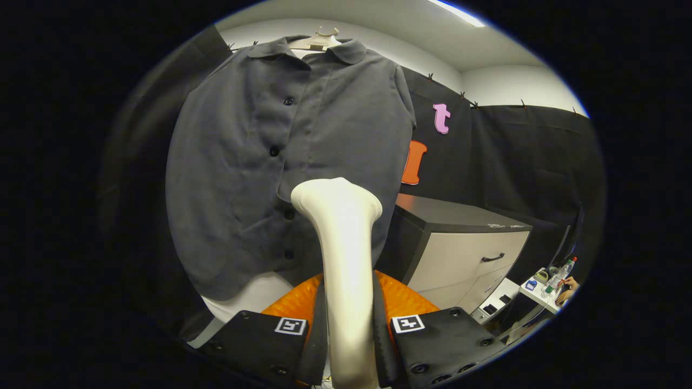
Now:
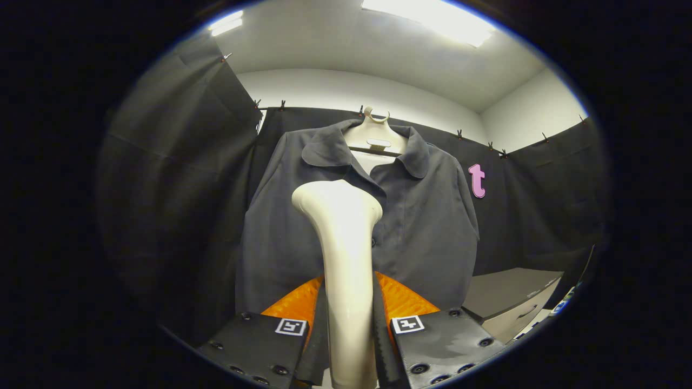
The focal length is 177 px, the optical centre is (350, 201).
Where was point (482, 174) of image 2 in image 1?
[447, 113]
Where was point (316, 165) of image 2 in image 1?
[257, 56]
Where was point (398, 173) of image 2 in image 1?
[328, 58]
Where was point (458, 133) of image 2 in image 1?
[429, 75]
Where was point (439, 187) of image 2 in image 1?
[371, 73]
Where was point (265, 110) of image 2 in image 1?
[235, 50]
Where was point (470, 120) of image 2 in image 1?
[449, 74]
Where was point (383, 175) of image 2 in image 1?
[313, 59]
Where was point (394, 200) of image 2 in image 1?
[319, 75]
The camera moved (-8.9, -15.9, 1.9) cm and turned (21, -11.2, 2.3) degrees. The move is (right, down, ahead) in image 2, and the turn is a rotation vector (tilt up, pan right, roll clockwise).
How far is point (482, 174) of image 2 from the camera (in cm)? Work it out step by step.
In image 1: (447, 113)
Lens distortion: too large to triangulate
Depth by eye: about 111.6 cm
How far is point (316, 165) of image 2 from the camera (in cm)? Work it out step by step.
In image 1: (257, 56)
Lens distortion: too large to triangulate
Depth by eye: about 31.0 cm
